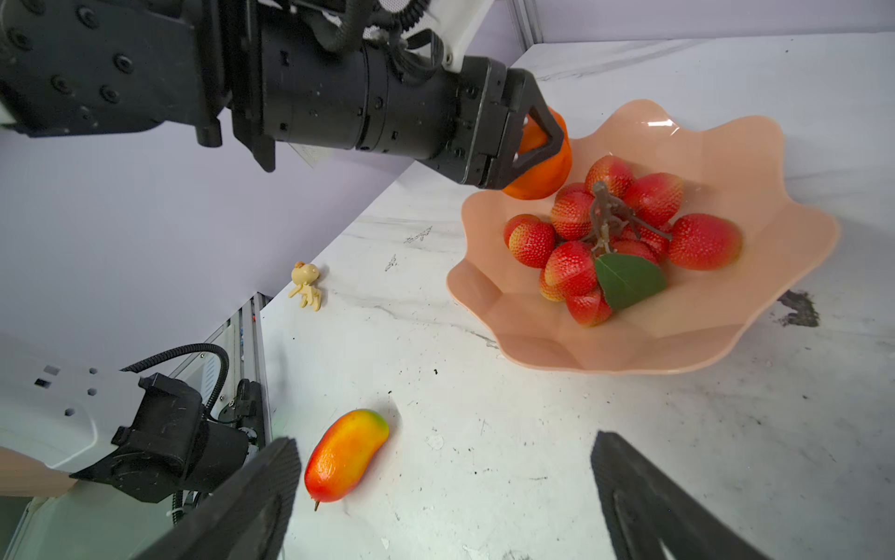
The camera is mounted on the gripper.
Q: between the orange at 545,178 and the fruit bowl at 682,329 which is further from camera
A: orange
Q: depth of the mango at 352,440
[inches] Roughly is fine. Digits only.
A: 11
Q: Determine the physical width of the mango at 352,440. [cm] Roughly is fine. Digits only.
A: 5
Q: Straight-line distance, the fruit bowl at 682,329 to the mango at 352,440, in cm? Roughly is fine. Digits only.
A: 27
